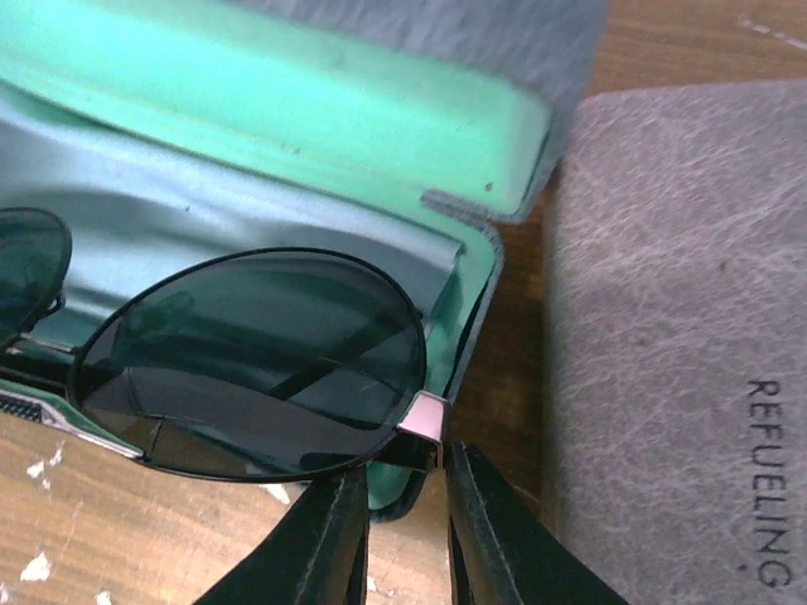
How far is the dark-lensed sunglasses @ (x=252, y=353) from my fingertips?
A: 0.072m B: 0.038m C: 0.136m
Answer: B
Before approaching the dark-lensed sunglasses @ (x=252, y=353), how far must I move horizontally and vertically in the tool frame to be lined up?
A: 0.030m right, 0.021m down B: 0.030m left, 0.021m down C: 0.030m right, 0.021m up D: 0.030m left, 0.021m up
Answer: D
